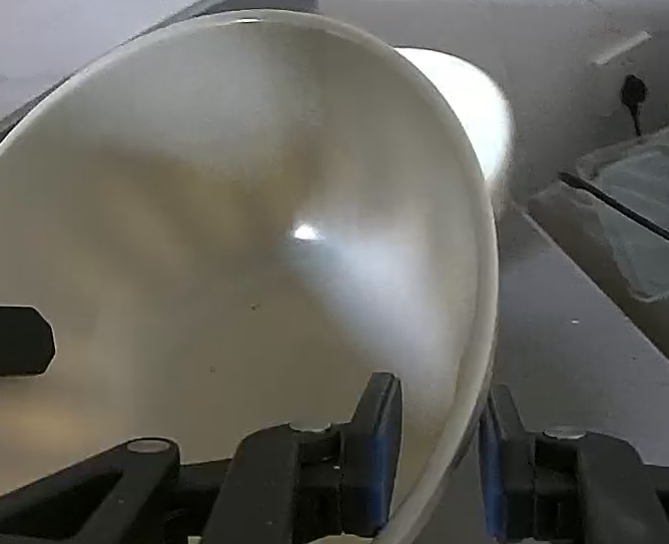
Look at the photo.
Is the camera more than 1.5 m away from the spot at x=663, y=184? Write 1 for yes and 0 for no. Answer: 0
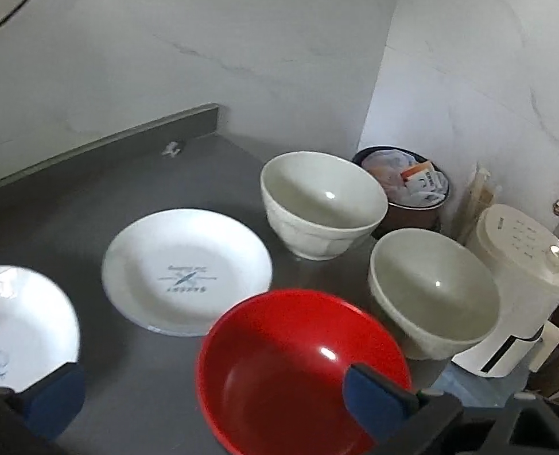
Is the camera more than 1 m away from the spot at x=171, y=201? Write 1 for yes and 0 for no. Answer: 0
